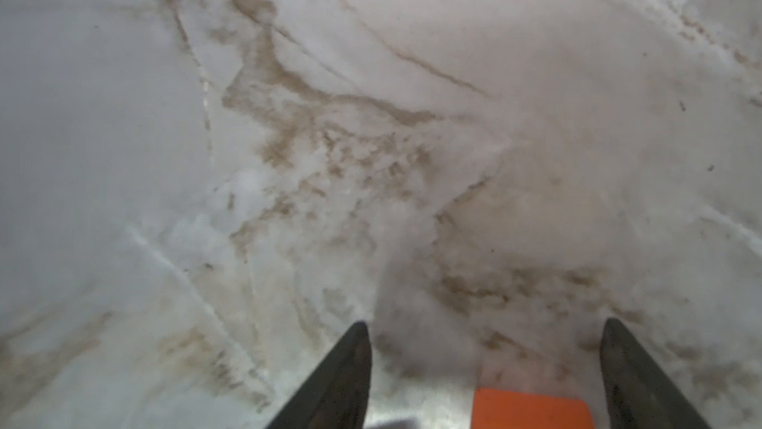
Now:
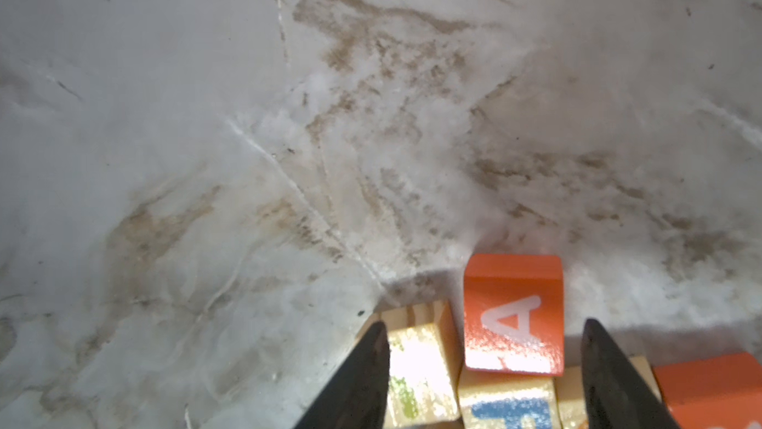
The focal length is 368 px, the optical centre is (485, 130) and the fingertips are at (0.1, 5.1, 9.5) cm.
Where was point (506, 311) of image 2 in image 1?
out of view
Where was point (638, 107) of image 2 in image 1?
[633, 214]
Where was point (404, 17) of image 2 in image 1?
[358, 105]
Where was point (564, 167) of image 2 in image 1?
[548, 285]
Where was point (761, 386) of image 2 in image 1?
out of view
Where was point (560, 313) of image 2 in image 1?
out of view
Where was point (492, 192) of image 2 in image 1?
[462, 317]
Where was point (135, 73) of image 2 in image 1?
[10, 168]
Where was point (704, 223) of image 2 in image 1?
[714, 352]
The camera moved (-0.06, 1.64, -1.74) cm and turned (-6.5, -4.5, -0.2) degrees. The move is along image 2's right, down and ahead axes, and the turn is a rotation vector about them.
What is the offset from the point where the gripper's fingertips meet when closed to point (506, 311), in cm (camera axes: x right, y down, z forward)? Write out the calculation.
Same point in image 1: out of view, so can't triangulate
Depth ≈ 10.9 cm
Right of the camera ≈ 0.6 cm
Down from the camera ≈ 5.0 cm
From the fingertips = (right, down, depth) - fingertips = (0.6, 5.0, 10.9) - (0.1, 5.1, 9.5) = (0.5, -0.1, 1.4) cm
Between the fingers? maybe
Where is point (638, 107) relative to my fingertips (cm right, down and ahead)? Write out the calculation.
Same point in image 1: (633, 214)
Lens distortion: small, but non-square pixels can throw off triangulation
Depth ≈ 11.3 cm
Right of the camera = (x - centre x) · depth / focal length = (638 - 485) · 11.3 / 368 = 4.7 cm
Down from the camera = (y - centre y) · depth / focal length = (107 - 130) · 11.3 / 368 = -0.7 cm
From the fingertips = (right, down, depth) - fingertips = (4.7, -0.7, 11.3) - (0.1, 5.1, 9.5) = (4.6, -5.8, 1.8) cm
Between the fingers? no
